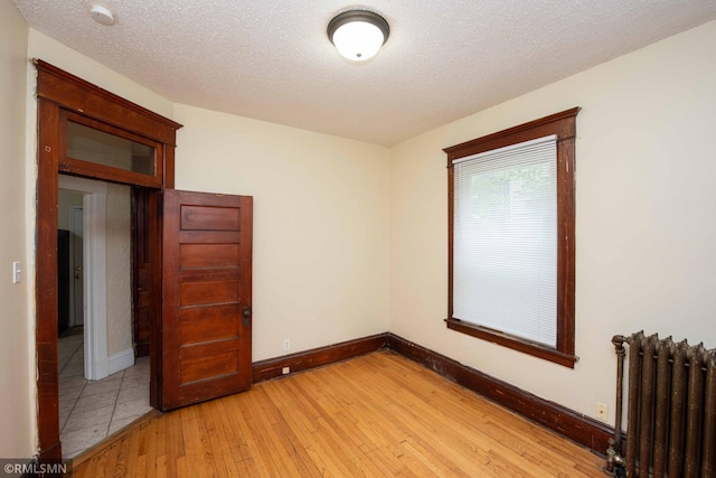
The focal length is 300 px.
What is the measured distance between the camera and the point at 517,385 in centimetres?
270

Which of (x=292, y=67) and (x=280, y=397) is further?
(x=280, y=397)

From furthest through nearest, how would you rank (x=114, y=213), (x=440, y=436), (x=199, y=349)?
(x=114, y=213) → (x=199, y=349) → (x=440, y=436)

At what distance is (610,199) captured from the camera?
2.16 meters

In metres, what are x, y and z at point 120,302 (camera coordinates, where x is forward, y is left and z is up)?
(3.61, 2.88, -0.77)

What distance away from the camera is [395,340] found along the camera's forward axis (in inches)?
161

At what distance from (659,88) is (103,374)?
18.5ft

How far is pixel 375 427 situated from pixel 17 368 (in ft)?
7.84

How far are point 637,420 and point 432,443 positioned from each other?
1.32m

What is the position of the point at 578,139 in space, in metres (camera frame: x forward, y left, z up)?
(2.31, -1.72, 0.77)

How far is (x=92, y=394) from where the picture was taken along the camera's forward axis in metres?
2.99

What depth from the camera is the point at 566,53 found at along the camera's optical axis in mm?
2049

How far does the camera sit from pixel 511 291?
2.77 m

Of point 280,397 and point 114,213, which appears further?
point 114,213

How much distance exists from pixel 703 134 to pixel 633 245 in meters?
0.74

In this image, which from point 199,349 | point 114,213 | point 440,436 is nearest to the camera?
point 440,436

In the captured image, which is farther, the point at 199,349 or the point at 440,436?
the point at 199,349

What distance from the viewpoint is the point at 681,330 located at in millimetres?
1854

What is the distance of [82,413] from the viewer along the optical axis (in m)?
2.64

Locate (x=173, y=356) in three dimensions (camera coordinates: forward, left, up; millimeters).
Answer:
(2688, 1660, -1059)

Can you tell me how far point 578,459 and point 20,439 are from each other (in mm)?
3568

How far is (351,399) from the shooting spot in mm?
2902

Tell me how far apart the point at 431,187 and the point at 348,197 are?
3.50 ft
